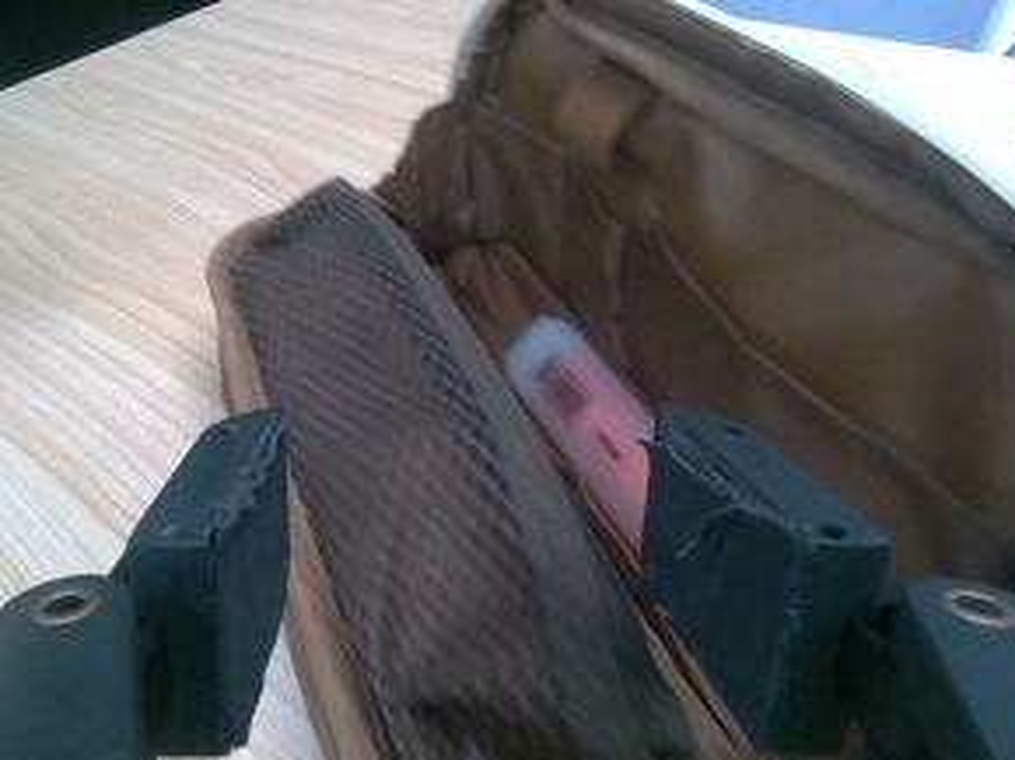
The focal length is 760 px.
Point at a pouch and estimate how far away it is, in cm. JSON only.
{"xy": [649, 187], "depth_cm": 17.2}
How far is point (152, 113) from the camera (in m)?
0.438
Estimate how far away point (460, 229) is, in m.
0.271
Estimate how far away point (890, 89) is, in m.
0.358
